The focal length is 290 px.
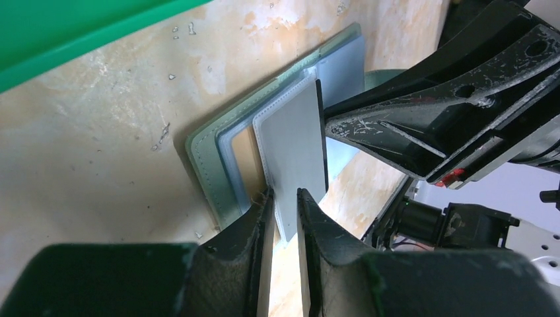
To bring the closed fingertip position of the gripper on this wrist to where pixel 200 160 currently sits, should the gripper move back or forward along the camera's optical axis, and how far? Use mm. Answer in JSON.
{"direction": "back", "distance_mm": 31}

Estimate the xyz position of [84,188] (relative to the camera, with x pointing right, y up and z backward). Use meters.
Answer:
(-0.062, -0.009, -0.088)

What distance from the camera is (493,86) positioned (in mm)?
140

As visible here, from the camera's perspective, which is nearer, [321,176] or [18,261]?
[18,261]

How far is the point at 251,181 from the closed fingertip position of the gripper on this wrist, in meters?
0.02

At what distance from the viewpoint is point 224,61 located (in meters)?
0.12

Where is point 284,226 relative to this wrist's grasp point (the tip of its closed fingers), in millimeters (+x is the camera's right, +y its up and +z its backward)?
(0, -24, -34)

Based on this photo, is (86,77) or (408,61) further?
(408,61)

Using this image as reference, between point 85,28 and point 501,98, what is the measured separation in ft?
0.60

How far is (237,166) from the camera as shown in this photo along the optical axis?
5.37 inches

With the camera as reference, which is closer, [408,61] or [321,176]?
[321,176]

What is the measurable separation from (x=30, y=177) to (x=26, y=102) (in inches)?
0.79

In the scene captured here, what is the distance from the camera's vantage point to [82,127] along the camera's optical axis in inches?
3.27

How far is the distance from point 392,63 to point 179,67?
24.3cm

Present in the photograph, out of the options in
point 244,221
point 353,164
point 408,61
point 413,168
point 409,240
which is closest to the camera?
point 244,221

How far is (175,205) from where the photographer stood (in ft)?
0.38

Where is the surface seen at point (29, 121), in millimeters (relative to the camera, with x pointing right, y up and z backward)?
(-66, 10, -73)

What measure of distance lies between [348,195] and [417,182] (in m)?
0.33

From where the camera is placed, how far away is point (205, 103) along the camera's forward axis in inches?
4.57

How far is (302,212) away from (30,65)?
92 mm

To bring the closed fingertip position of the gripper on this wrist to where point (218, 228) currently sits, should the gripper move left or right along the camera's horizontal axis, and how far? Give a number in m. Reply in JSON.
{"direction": "left", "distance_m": 0.033}

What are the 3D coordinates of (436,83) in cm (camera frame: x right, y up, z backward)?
(9.1, 4.5, -17.0)

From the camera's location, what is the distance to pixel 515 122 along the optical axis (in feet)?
0.52

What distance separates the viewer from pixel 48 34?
71mm

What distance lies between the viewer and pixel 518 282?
1.22 inches

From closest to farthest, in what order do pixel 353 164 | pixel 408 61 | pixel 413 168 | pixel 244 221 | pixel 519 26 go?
pixel 244 221 → pixel 519 26 → pixel 413 168 → pixel 353 164 → pixel 408 61

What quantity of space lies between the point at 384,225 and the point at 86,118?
40.1 cm
